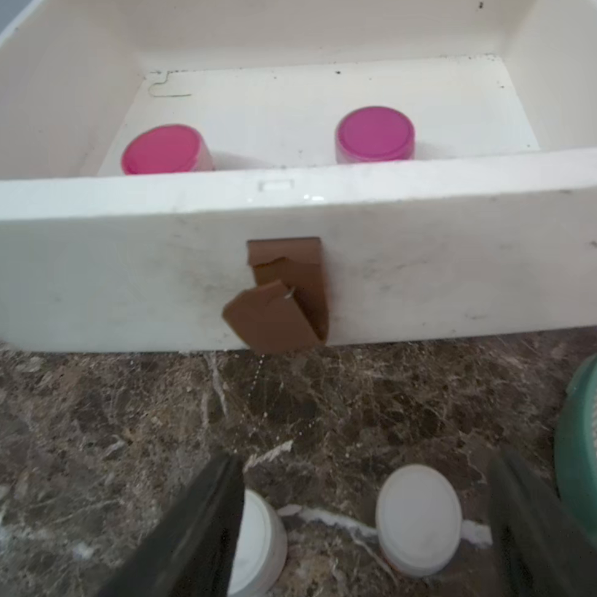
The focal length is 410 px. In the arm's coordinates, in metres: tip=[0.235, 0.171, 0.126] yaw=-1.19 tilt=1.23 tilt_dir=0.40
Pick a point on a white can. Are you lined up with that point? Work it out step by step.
White can: pixel (418, 508)
Spot straight below the gripper: (376, 562)
Error right in the picture: about 0.017 m
Error up in the picture: about 0.011 m
Picture right, in the arm's axes = (cos(yaw), sin(yaw)) = (cos(-1.19), sin(-1.19)) = (0.372, -0.928)
Picture up, in the arm's axes = (-sin(yaw), cos(yaw)) = (0.928, 0.372)
Move = error right * picture right + error up * picture up = 0.017 * (0.372, -0.928) + 0.011 * (0.928, 0.372) = (0.017, -0.012) m
Target = tip + move = (0.235, 0.171) + (0.017, -0.012) = (0.252, 0.159) m
Distance to move = sqrt(0.017^2 + (-0.012)^2) = 0.021 m
Lined up (within 0.02 m)? 0.021 >= 0.02, so no
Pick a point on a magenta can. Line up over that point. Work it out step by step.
Magenta can: pixel (377, 132)
Spot straight below the gripper: (376, 562)
Error right in the picture: about 0.007 m
Error up in the picture: about 0.117 m
Picture right, in the arm's axes = (cos(yaw), sin(yaw)) = (cos(-1.19), sin(-1.19)) = (0.372, -0.928)
Picture up, in the arm's axes = (-sin(yaw), cos(yaw)) = (0.928, 0.372)
Move = error right * picture right + error up * picture up = 0.007 * (0.372, -0.928) + 0.117 * (0.928, 0.372) = (0.111, 0.037) m
Target = tip + move = (0.235, 0.171) + (0.111, 0.037) = (0.346, 0.208) m
Distance to move = sqrt(0.111^2 + 0.037^2) = 0.117 m
Already lined up (within 0.02 m)? 0.117 >= 0.02, so no
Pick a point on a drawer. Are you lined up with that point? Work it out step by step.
Drawer: pixel (569, 172)
Spot straight below the gripper: (376, 562)
Error right in the picture: about 0.056 m
Error up in the picture: about 0.057 m
Picture right, in the arm's axes = (cos(yaw), sin(yaw)) = (cos(-1.19), sin(-1.19)) = (0.372, -0.928)
Picture up, in the arm's axes = (-sin(yaw), cos(yaw)) = (0.928, 0.372)
Move = error right * picture right + error up * picture up = 0.056 * (0.372, -0.928) + 0.057 * (0.928, 0.372) = (0.074, -0.031) m
Target = tip + move = (0.235, 0.171) + (0.074, -0.031) = (0.309, 0.140) m
Distance to move = sqrt(0.074^2 + (-0.031)^2) = 0.080 m
Lined up (within 0.02 m)? 0.080 >= 0.02, so no
